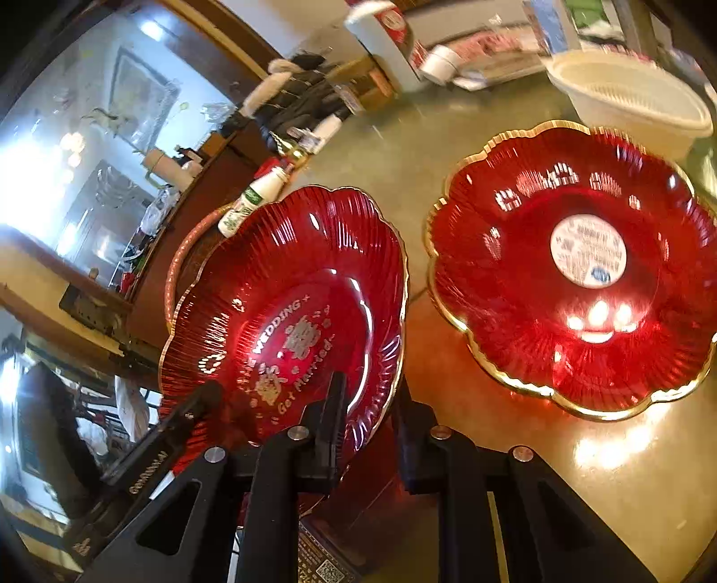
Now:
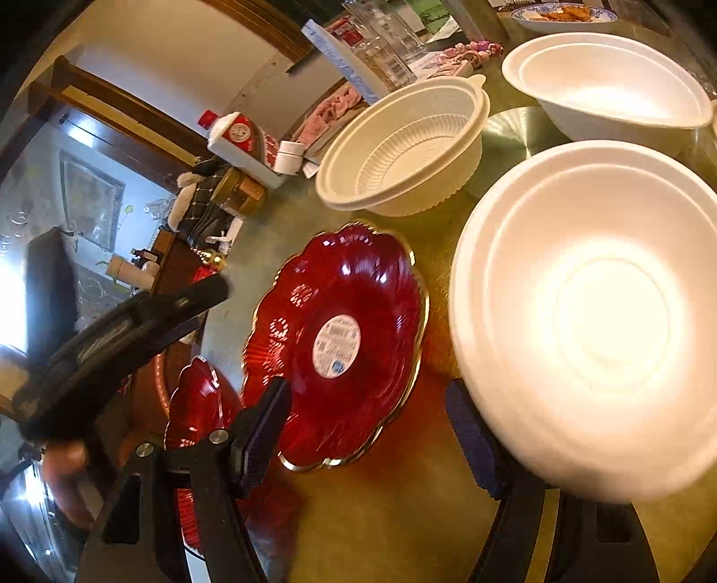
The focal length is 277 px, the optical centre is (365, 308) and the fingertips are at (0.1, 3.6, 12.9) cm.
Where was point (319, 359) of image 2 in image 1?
[565, 260]
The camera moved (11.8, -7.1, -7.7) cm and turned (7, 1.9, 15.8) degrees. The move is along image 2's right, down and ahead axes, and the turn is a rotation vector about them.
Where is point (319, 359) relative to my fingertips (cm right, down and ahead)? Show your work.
Same point in image 1: (565, 260)
Lens distortion: too large to triangulate
Depth by eye ≈ 19.1 cm
Right of the camera ≈ -3.3 cm
Down from the camera ≈ 3.6 cm
From the fingertips = (right, down, depth) − fingertips = (-3.3, 3.6, 19.1) − (0.1, 3.6, 12.9) = (-3.4, 0.0, 6.2) cm
If I closed now, would that point be between the fingertips? no
